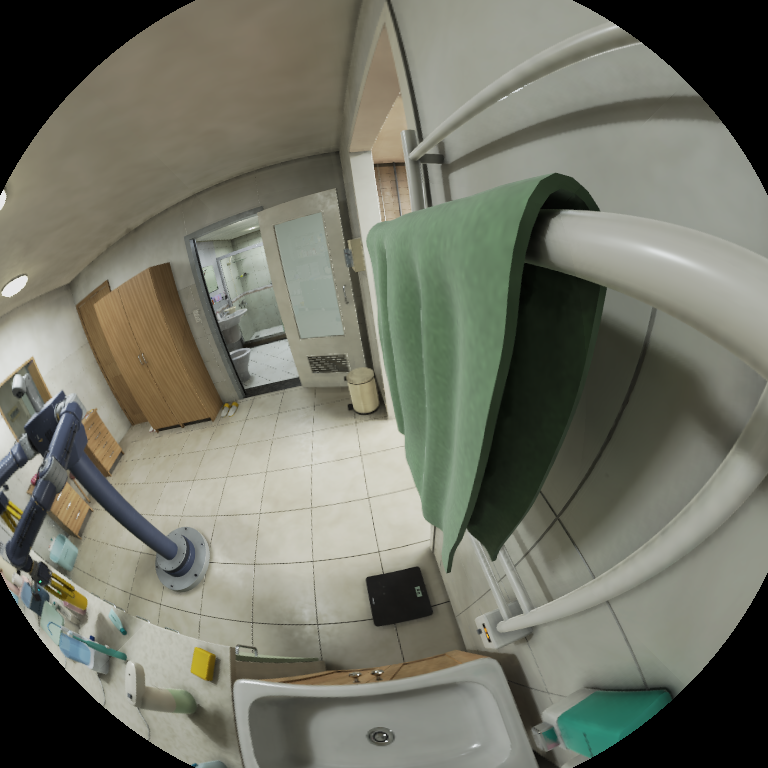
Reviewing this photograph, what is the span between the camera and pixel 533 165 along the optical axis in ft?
0.49

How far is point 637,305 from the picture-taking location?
10.9 centimetres

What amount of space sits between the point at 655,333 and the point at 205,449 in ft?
9.65

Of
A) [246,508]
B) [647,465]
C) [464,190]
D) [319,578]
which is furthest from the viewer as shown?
[246,508]

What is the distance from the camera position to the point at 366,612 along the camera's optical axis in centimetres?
95.6

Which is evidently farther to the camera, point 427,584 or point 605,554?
point 427,584

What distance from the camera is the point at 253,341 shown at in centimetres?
442.6

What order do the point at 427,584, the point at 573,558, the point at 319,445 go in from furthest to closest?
the point at 319,445, the point at 427,584, the point at 573,558

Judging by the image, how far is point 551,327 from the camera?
8.4cm

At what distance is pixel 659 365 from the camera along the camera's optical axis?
0.10m

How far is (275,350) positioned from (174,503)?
2.96 meters

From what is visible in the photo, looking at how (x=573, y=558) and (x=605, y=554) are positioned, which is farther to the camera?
(x=573, y=558)

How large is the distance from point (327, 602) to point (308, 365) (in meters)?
2.24

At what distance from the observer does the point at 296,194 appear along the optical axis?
6.146 ft

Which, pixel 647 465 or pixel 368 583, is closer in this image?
pixel 647 465

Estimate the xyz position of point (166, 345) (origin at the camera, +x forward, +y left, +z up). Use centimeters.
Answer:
(194.4, 220.6, 39.1)

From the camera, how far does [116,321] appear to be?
1.63 m

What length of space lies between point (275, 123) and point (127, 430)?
4380mm

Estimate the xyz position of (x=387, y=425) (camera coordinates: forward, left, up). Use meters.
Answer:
(2.195, -0.030, -0.356)

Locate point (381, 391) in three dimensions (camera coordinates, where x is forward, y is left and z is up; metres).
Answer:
(2.545, 0.025, -0.074)

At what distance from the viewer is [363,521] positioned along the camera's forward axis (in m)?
1.45

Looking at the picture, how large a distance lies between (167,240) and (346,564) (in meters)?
3.31

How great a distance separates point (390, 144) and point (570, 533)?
2858 millimetres
